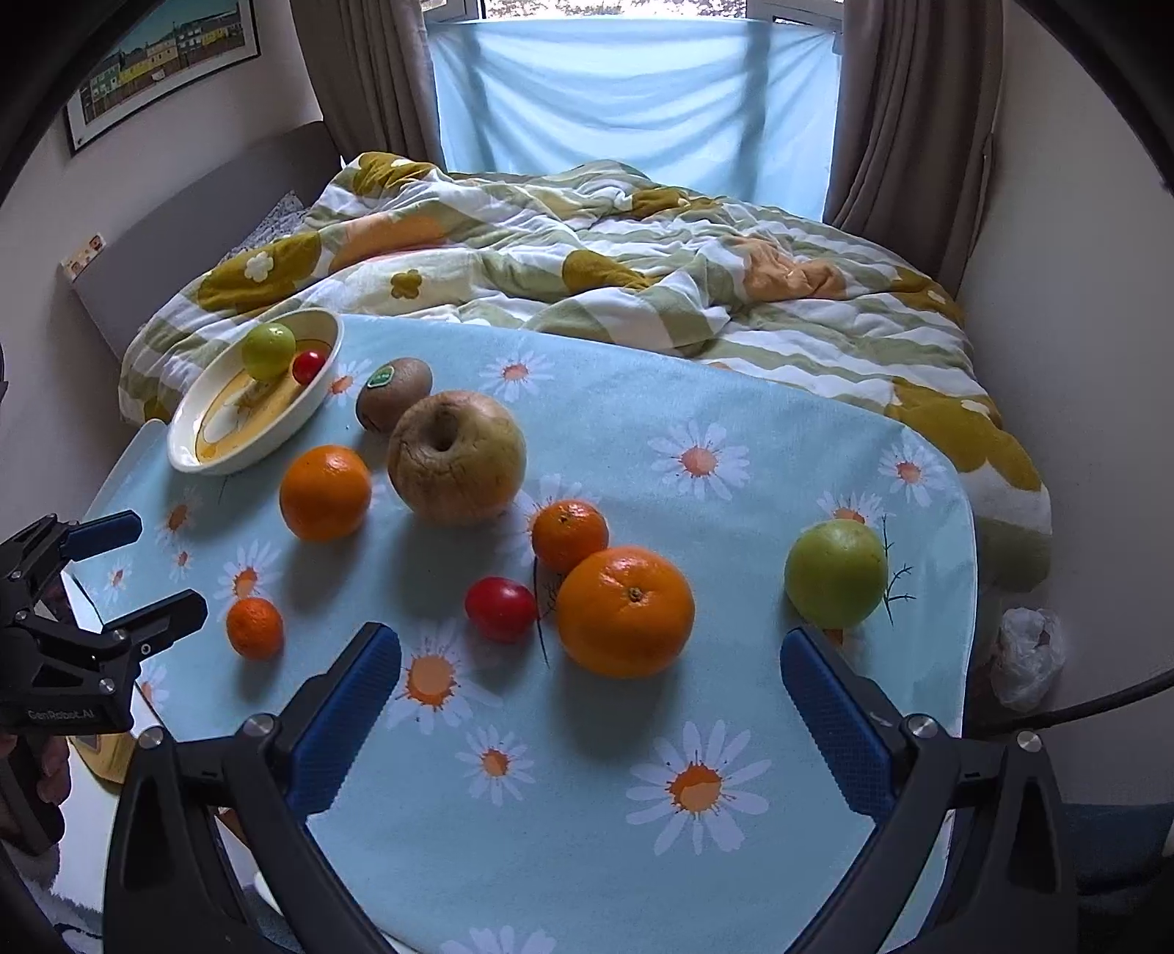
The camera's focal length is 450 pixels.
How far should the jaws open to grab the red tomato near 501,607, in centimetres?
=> I'd say 3.3 cm.
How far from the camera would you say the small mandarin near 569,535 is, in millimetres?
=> Looks like 207 mm.
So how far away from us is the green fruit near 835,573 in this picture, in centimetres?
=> 17.8 cm.
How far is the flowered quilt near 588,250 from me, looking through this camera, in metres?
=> About 0.685 m from the camera.
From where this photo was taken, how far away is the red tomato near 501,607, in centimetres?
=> Somewhere near 19.5 cm.
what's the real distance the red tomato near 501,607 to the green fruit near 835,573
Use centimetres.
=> I'd say 15.1 cm.
